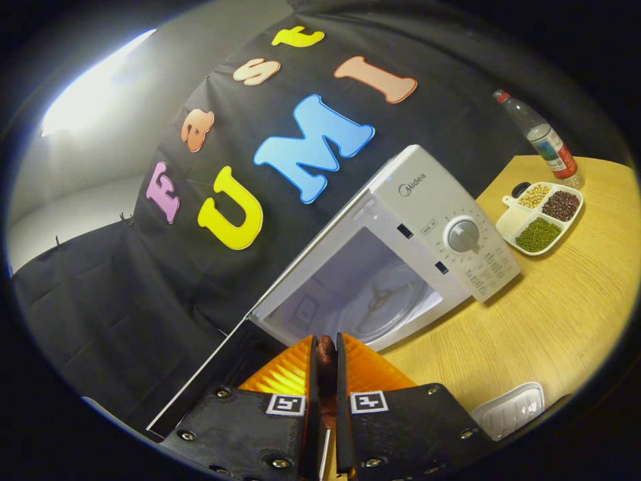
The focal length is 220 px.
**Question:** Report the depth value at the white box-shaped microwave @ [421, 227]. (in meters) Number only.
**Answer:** 0.208

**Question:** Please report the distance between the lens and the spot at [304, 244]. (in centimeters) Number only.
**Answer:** 75.8

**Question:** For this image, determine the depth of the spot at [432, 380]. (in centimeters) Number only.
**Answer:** 20.4

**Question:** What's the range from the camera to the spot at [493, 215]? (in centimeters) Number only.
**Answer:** 35.7

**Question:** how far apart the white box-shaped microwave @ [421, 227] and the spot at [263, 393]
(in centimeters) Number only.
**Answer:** 21.1

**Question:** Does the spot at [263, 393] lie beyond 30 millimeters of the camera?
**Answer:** Yes

